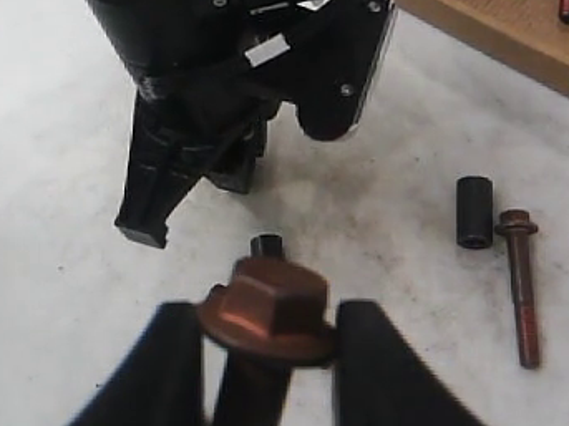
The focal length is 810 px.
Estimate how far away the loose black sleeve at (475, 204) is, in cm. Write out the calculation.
Actual size ≈ 3.7 cm
Opposite edges: (475, 176), (475, 249)
Size in pixels = 249 - 176 = 73 px
Depth = focal length * actual size / size in pixels = 810 * 3.7 / 73 = 41.1 cm
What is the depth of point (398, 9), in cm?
50.3
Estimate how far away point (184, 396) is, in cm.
9.3
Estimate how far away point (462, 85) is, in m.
0.463
